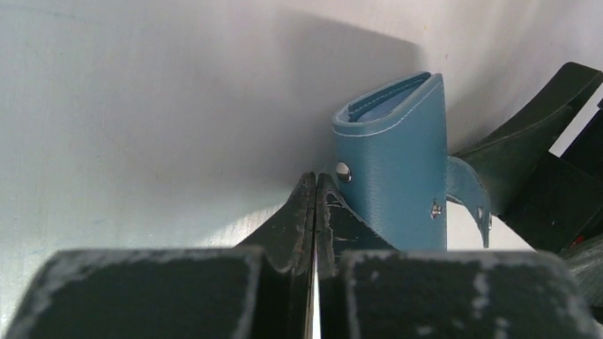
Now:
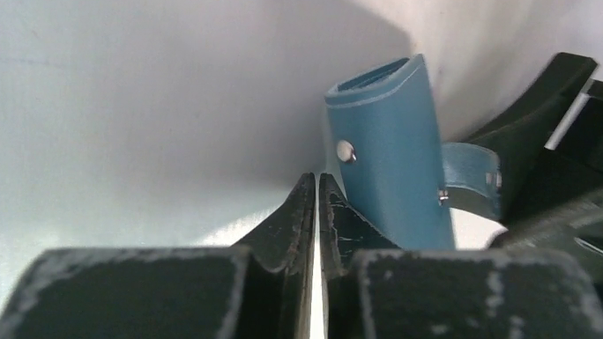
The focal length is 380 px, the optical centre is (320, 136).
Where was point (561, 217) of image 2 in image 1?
moved
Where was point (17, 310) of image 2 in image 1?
on the gripper
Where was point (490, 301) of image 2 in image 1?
on the gripper
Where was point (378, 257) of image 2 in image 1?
on the gripper
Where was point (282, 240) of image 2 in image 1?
on the gripper
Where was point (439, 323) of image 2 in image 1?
on the gripper
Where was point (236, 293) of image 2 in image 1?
on the gripper
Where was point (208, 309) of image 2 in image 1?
on the gripper
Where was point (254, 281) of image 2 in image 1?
on the gripper
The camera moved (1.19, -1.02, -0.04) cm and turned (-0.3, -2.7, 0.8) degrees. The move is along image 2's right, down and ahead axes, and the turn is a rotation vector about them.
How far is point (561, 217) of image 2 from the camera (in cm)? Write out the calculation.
Match in image 1: it moved, so can't triangulate
Estimated depth ≈ 13.2 cm
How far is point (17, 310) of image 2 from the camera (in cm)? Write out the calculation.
Match in image 1: it moves with the camera, so can't triangulate
Estimated depth ≈ 3.2 cm
